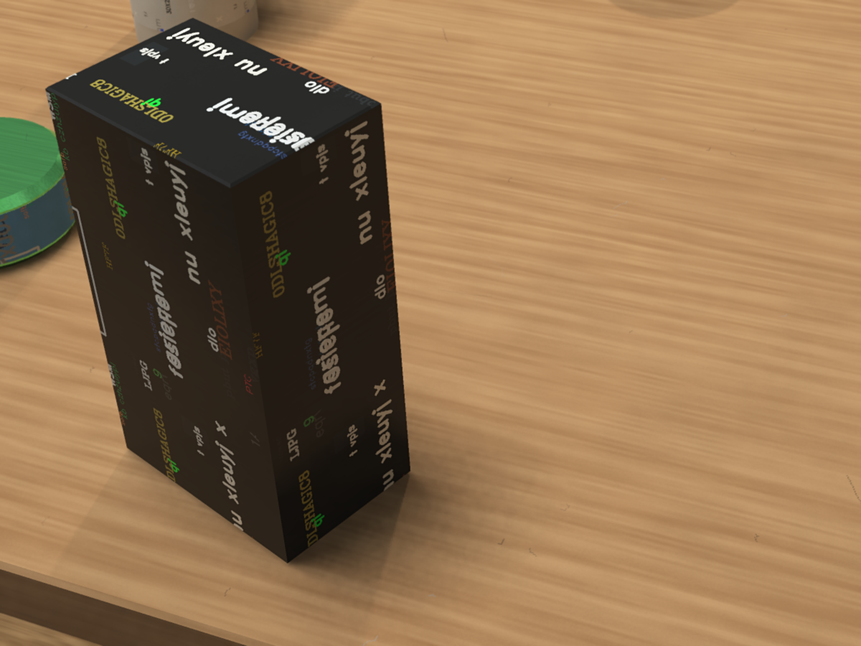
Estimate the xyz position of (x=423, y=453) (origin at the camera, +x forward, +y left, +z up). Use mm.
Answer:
(603, 3, -49)

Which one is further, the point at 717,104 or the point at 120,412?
the point at 717,104

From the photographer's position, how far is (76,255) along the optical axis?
0.718 meters

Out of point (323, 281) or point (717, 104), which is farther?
point (717, 104)

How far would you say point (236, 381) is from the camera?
0.520 m

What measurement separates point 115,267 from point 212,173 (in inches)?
3.51

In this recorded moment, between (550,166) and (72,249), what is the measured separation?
22.7cm

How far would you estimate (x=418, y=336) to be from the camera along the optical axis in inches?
25.96

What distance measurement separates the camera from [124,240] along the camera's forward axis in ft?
1.732

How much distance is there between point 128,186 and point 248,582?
0.146m

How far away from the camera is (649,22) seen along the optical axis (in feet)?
2.840

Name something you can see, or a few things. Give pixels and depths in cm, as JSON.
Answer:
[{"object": "box", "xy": [241, 276], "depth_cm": 48.4}]

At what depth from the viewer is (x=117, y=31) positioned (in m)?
0.889

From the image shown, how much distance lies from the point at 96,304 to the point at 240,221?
118 mm

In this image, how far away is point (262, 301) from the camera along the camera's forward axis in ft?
1.620

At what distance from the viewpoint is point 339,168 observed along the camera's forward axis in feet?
1.625

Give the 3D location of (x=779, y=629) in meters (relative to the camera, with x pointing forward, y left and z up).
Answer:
(0.527, -0.116, -0.102)
